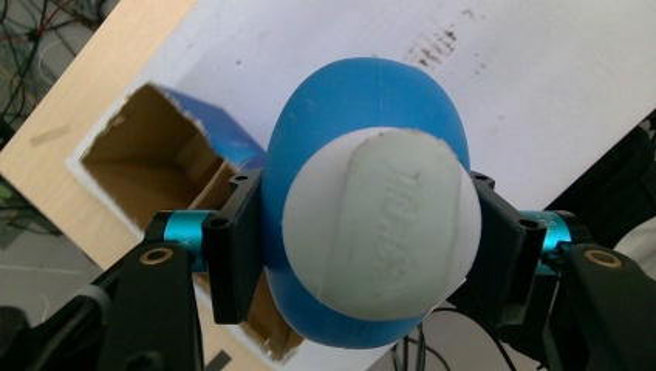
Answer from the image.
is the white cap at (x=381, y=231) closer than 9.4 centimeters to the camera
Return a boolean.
true
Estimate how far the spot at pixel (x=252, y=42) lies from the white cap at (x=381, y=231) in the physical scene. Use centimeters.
~43 centimeters
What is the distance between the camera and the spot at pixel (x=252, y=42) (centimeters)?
~43 centimeters
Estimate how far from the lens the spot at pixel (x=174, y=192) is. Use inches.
~15 inches
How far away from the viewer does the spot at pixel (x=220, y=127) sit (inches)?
~13 inches
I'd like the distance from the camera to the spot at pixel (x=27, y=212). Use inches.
~46 inches
